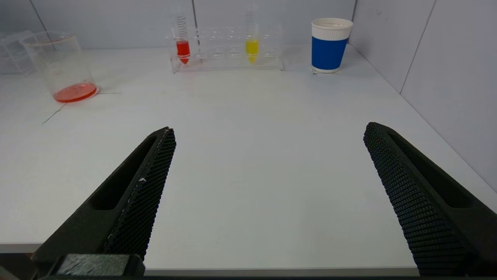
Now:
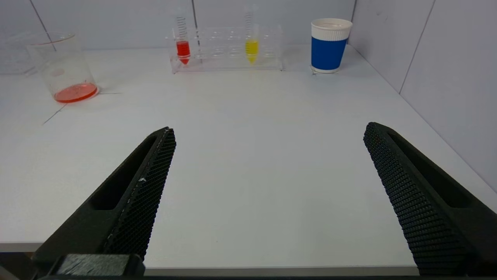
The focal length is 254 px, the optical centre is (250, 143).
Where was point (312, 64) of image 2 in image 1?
[312, 64]
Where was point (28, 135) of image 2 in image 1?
[27, 135]
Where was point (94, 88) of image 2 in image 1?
[94, 88]
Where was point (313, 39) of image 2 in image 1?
[313, 39]
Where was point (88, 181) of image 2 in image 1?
[88, 181]
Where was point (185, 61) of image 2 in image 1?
[185, 61]
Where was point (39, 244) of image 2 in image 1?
[39, 244]
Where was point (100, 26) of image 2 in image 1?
[100, 25]
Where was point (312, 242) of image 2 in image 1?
[313, 243]
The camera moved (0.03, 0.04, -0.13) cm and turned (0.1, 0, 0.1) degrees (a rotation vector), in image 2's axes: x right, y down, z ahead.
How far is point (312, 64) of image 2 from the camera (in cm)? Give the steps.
In image 1: (312, 64)
Lens distortion: small
Corrected for the turn = (312, 64) rotated by (-0.1, 0, -0.1) degrees = (312, 64)
Shift in x = 312 - 312 = 0 px, too small to triangulate
Estimated depth ≈ 53.3 cm
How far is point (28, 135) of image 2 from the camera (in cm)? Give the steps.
In image 1: (27, 135)
Lens distortion: small
Corrected for the turn = (27, 135) rotated by (-0.1, 0, -0.1) degrees = (27, 136)
Shift in x = 27 - 28 = -1 px, too small to triangulate
Estimated depth ≈ 37.8 cm
